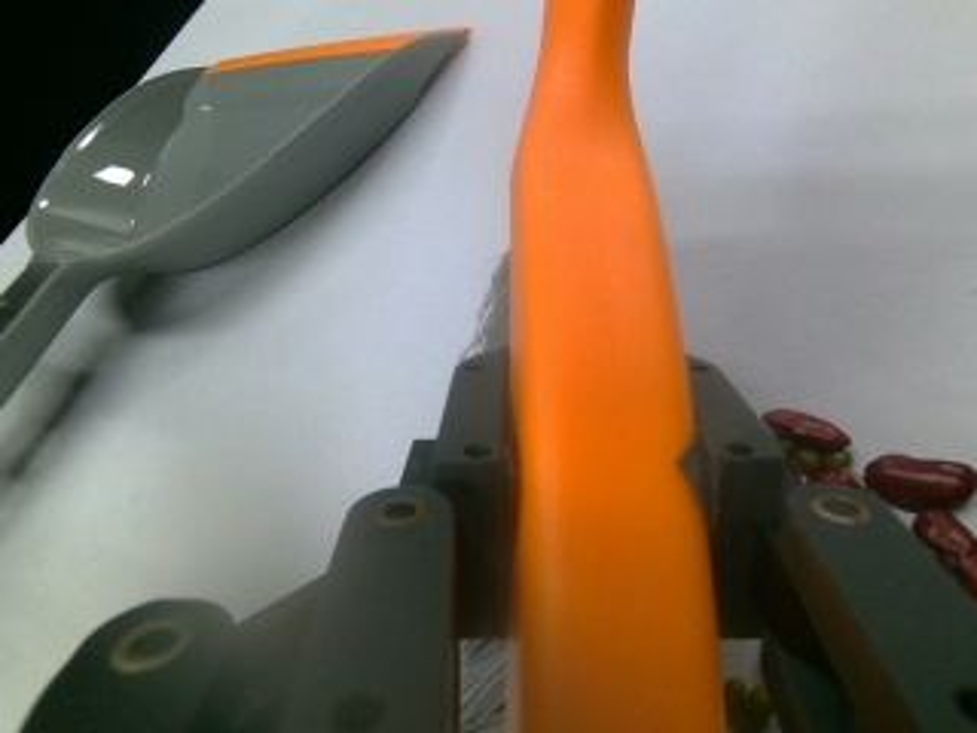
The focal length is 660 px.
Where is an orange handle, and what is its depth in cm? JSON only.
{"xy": [612, 594], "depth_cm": 7.0}
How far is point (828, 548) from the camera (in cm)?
6.3
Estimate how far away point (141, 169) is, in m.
0.315
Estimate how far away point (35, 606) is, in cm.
19.7
